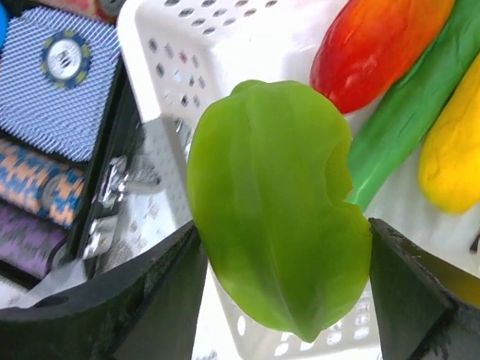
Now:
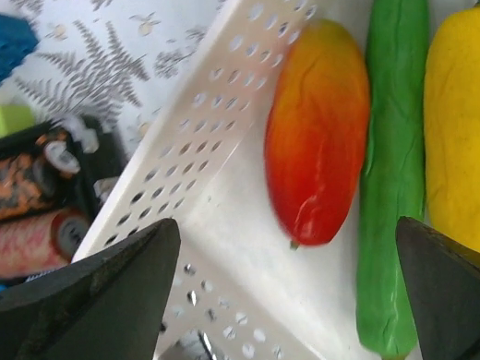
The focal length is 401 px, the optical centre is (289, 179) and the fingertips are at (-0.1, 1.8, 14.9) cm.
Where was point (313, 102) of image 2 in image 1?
out of view
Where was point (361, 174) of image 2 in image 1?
[397, 81]
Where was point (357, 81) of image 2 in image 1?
[446, 6]
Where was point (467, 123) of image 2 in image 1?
out of view
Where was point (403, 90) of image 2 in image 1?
[468, 39]
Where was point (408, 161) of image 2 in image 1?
[438, 91]
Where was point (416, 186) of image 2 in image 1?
[432, 113]
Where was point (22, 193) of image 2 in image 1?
out of view
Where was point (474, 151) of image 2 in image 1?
out of view
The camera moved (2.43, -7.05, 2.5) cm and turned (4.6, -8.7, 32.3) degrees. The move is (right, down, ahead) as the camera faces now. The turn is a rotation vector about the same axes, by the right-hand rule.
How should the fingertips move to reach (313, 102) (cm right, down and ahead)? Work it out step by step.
In image 1: out of view, so can't triangulate
Estimated depth ≈ 17.9 cm
Right of the camera = (x − centre x) × depth / focal length = (313 − 289) × 17.9 / 401 = 1.1 cm
Down from the camera = (y − centre y) × depth / focal length = (102 − 179) × 17.9 / 401 = -3.4 cm
Offset = (right, down, depth) − fingertips = (1.1, -3.4, 17.9) − (-0.1, 1.8, 14.9) = (1.2, -5.2, 3.0) cm
Between the fingers? no
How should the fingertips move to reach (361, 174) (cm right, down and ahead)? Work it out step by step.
In image 1: (397, 81)
Lens distortion: small
Without the rotation = (397, 81) rotated by (-4.6, 8.7, -32.3) degrees = (396, 50)
Disparity in y = 50 − 174 = -124 px
Pixels from centre = 50 − 179 = -129 px
Depth = (focal length × move down − pixels from centre × move ahead) / disparity = (401 × (-7.05) − (-129) × 2.5) / (-124) = (-2827.05 − (-322.5)) / (-124) = -2504.55 / (-124) = 20.2 cm
Right of the camera = (x − centre x) × depth / focal length = (361 − 289) × 20.2 / 401 = 3.6 cm
Down from the camera = (y − centre y) × depth / focal length = (174 − 179) × 20.2 / 401 = -0.3 cm
Offset = (right, down, depth) − fingertips = (3.6, -0.3, 20.2) − (-0.1, 1.8, 14.9) = (3.7, -2.1, 5.3) cm
Between the fingers? no
